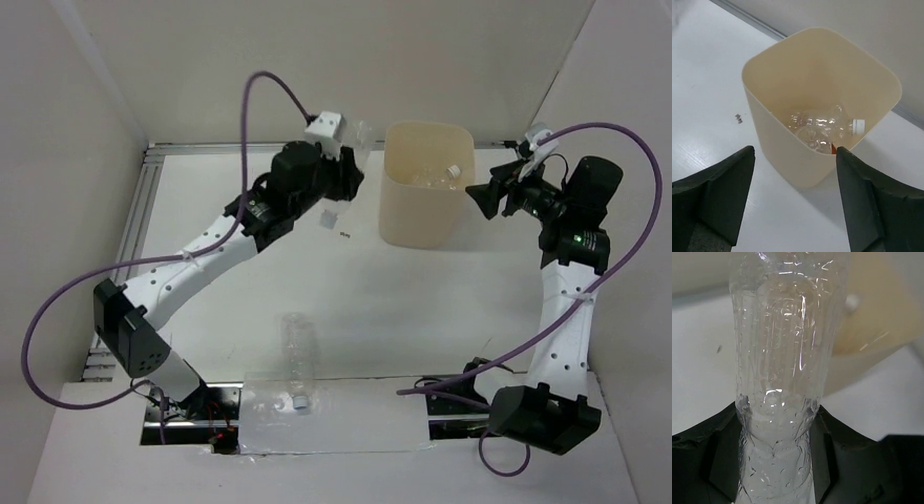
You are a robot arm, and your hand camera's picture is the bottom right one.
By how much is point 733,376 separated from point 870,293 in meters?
0.32

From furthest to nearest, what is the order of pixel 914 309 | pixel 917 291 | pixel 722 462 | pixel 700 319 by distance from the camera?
pixel 917 291 > pixel 700 319 > pixel 914 309 > pixel 722 462

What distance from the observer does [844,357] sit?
0.823 feet

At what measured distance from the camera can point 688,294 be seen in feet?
1.62

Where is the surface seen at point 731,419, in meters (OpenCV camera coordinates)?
(-0.033, 0.020, 0.100)

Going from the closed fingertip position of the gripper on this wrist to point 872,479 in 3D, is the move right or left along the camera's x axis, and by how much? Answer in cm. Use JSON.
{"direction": "right", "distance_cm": 3.1}

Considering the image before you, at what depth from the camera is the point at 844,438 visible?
3.03 inches

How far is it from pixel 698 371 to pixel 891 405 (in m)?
0.47

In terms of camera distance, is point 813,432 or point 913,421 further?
point 913,421

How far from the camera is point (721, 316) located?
0.50 m

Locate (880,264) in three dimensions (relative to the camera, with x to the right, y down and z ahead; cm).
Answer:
(13.9, -19.0, 35.4)

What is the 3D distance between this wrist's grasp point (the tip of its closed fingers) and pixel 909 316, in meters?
0.28

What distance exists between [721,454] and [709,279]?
56.7cm

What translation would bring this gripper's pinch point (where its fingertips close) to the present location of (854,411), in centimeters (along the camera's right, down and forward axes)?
(14.8, 6.1, 34.7)

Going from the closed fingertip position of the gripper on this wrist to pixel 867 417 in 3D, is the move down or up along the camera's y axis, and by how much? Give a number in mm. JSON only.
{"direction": "down", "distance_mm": 75}

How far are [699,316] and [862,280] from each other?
1.212 feet

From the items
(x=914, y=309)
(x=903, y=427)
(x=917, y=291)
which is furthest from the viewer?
(x=917, y=291)

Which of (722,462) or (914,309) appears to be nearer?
(722,462)

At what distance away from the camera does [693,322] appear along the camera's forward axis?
472 mm

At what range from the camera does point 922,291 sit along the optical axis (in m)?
0.60

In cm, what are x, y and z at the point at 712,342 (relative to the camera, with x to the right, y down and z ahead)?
(-19.7, -8.3, 46.6)

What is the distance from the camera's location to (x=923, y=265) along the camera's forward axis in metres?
0.58

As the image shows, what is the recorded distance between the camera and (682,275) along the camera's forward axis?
19.20 inches

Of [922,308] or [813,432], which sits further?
[922,308]

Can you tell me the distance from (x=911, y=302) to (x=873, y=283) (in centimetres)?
8.4

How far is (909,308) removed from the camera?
0.33 metres

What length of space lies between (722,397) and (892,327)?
13.88 inches
